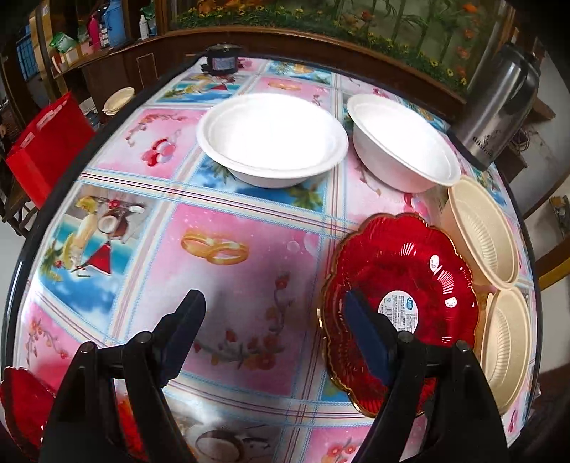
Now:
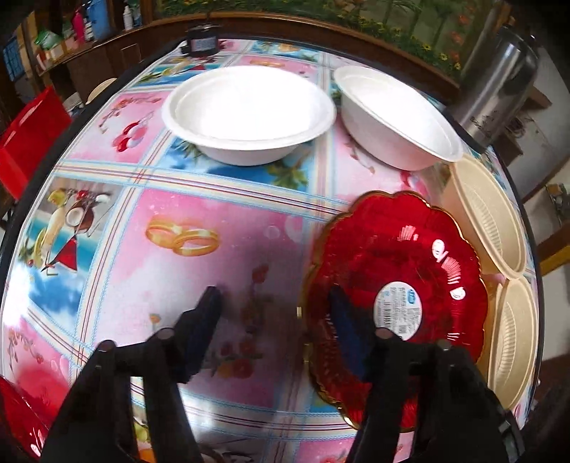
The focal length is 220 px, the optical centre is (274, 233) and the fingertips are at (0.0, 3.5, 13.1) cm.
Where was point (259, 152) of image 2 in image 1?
[283, 179]
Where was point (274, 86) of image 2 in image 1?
[294, 115]
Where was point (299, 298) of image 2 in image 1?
[316, 302]
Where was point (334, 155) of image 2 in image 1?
[346, 179]
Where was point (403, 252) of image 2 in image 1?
[404, 266]
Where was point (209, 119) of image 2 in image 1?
[235, 144]
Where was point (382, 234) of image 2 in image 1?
[386, 250]
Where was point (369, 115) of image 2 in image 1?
[376, 146]
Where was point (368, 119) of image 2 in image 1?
[376, 148]
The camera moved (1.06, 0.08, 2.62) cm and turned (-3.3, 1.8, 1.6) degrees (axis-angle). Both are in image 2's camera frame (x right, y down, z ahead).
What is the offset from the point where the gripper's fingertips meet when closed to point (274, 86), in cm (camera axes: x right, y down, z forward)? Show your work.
Match in image 1: (294, 115)
Lens distortion: too large to triangulate
Depth ≈ 16.8 cm
Right of the camera ≈ 0.0 cm
Down from the camera ≈ -13.3 cm
Offset = (right, down, depth) − fingertips = (0.0, -13.3, 16.8) − (0.0, 3.5, 13.1) = (0.0, -16.8, 3.7) cm
Would closing now pinch that exact spot? no
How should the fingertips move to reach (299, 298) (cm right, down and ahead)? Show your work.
Match in image 1: (316, 302)
Lens distortion: too large to triangulate
Depth ≈ 12.8 cm
Right of the camera = (x − centre x) × depth / focal length = (299 − 274) × 12.8 / 220 = 1.5 cm
Down from the camera = (y − centre y) × depth / focal length = (298 − 233) × 12.8 / 220 = 3.8 cm
Offset = (right, down, depth) − fingertips = (1.5, 3.8, 12.8) − (0.0, 3.5, 13.1) = (1.5, 0.3, -0.3) cm
Would closing now pinch that exact spot? yes
